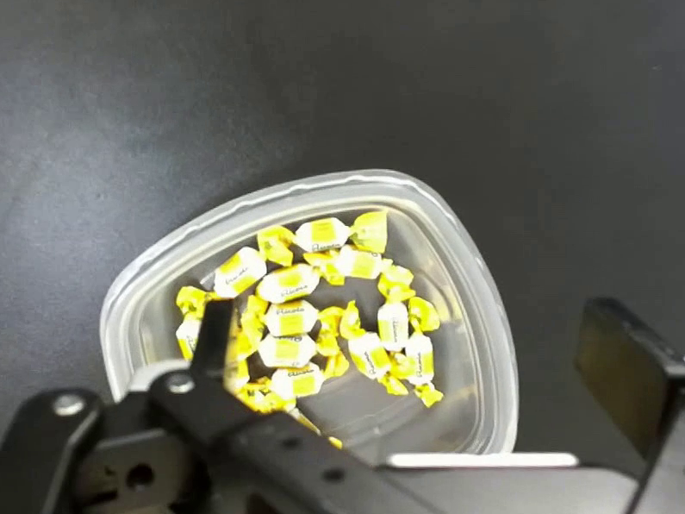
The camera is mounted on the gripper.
From the camera, how far is pixel [58, 453]? Round it. Tell me briefly. 9 cm from the camera.
distance from camera to pixel [651, 241]? Round it. Tell me briefly. 33 cm or so.
distance from camera to pixel [86, 325]? Round it. Answer in a sentence. Its depth is about 30 cm.
Pixel [233, 197] is how far from the camera? Round it. Answer in a sentence. That's 30 cm.
How far does pixel [651, 241] sit from pixel [58, 453]? Round it. Answer in a sentence. The distance is about 32 cm.
What's the depth of pixel [495, 166] in this frame? Round it. Tell me briefly. About 31 cm from the camera.
How far away from the viewer does pixel [141, 102] sit? Round it. Answer in a sentence. I'd estimate 28 cm.
